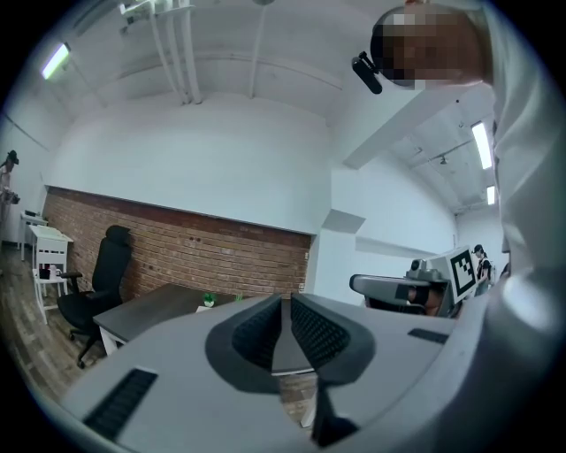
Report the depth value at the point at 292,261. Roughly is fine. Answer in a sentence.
The point at 292,261 appears at a camera distance of 128 centimeters.
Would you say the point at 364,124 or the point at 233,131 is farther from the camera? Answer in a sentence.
Between the point at 233,131 and the point at 364,124, the one that lies farther from the camera is the point at 233,131.
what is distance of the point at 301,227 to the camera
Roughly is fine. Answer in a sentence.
The distance from the camera to the point at 301,227 is 121 centimeters.
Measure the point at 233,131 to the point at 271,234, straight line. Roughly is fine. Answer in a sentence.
The direct distance between the point at 233,131 and the point at 271,234 works out to 119 centimeters.
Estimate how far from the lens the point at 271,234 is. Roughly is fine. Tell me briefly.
The depth of the point at 271,234 is 127 centimeters.
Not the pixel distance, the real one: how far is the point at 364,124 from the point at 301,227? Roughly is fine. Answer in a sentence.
The point at 301,227 lies at a distance from the point at 364,124 of about 111 centimeters.
